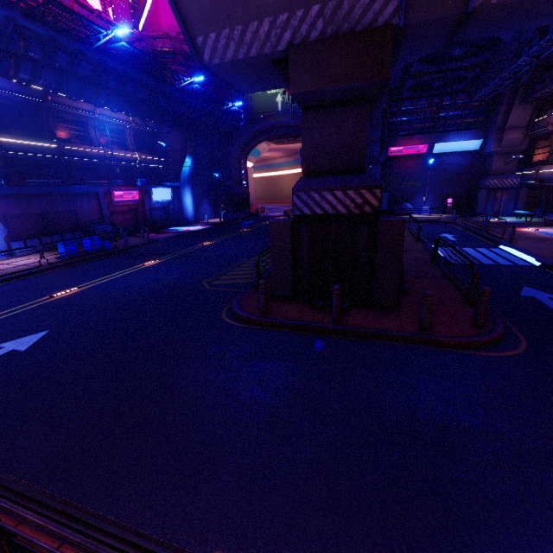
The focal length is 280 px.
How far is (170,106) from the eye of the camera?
24734mm

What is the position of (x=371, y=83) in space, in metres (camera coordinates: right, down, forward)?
(2.56, -5.17, 7.41)

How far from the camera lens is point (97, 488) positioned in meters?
3.81

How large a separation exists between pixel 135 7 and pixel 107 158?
2037 centimetres

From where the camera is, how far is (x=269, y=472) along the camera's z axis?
12.9 feet

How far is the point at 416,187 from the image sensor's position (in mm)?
33531

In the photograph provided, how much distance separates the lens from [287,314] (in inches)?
330

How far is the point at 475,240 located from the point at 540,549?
19583 millimetres

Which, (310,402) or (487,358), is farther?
(487,358)

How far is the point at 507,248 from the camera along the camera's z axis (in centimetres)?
1554

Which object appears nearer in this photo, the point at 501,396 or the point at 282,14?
the point at 501,396

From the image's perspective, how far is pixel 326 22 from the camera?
23.3ft

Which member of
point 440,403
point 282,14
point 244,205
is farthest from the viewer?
point 244,205

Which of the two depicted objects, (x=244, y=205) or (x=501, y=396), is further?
(x=244, y=205)

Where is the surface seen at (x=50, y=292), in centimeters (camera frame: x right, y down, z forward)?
(-981, 69, 1201)

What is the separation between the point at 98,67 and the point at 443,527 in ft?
85.0

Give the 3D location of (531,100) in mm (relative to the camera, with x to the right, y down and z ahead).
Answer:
(22696, -15630, 24578)

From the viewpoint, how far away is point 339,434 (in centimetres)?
448

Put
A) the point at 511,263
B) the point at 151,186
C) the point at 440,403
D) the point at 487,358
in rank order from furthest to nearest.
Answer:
the point at 151,186 > the point at 511,263 > the point at 487,358 > the point at 440,403

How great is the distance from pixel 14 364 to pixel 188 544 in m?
6.65

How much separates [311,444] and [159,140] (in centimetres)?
4468

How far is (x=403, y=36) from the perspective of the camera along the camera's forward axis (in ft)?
24.4

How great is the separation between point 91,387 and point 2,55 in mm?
17915
